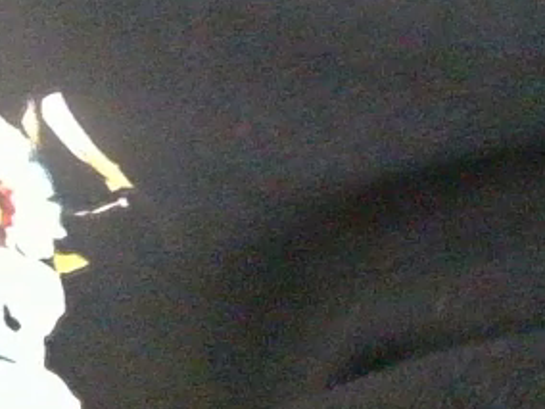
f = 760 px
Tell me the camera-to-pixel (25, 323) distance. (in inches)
5.0 inches

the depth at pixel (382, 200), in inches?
4.2 inches

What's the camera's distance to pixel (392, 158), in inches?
4.2 inches

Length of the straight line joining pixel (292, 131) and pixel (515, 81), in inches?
1.3 inches

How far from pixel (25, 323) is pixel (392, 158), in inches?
2.6 inches

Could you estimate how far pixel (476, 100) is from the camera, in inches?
4.1 inches

